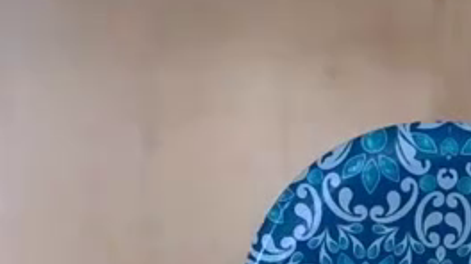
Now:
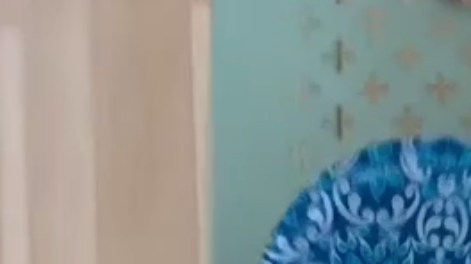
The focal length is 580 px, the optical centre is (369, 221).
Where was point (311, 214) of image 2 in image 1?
moved
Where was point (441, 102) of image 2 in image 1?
out of view
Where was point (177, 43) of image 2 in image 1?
out of view
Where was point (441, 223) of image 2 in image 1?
moved
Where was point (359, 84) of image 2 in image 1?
out of view
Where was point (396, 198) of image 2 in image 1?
moved
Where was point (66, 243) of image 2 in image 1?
out of view
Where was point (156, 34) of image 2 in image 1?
out of view
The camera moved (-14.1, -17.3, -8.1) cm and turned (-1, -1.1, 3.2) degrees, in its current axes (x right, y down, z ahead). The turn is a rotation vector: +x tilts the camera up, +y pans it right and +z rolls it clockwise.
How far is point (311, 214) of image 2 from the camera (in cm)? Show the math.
In image 1: it moved, so can't triangulate
Depth by eye: about 9.3 cm
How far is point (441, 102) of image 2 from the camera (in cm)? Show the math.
In image 1: out of view, so can't triangulate
Depth by eye: about 13.6 cm
